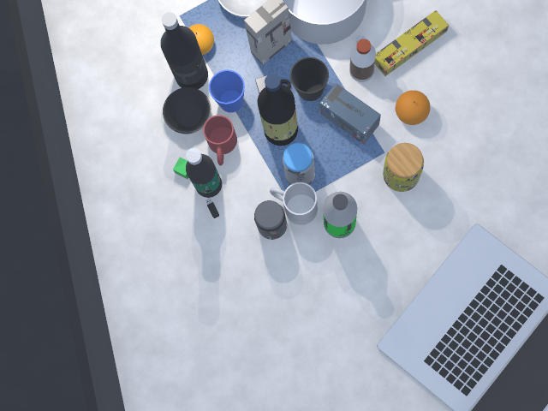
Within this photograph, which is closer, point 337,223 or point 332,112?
point 337,223

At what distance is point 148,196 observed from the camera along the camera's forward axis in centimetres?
207.4

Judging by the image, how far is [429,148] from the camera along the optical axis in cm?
205.9

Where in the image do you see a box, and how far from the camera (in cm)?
[410, 43], 207.9 cm

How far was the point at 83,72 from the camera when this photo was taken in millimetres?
2151

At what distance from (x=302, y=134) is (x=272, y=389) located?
1.827 feet

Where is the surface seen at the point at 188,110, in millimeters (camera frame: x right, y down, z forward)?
(-191, -212, 2109)

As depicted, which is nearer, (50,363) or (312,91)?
(312,91)

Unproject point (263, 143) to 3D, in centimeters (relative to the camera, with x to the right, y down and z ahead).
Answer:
(-2.4, -13.8, 208.3)

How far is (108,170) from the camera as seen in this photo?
2.093 meters

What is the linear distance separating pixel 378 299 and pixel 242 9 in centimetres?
72.9

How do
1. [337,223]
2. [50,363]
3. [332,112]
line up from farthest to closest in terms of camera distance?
[50,363]
[332,112]
[337,223]

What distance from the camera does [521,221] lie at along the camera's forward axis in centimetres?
201.0

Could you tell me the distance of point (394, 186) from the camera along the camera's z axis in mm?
2006

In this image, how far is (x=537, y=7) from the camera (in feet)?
6.950

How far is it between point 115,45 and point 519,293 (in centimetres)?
105.4

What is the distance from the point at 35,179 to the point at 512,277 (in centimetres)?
166.6

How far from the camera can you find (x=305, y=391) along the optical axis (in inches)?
77.03
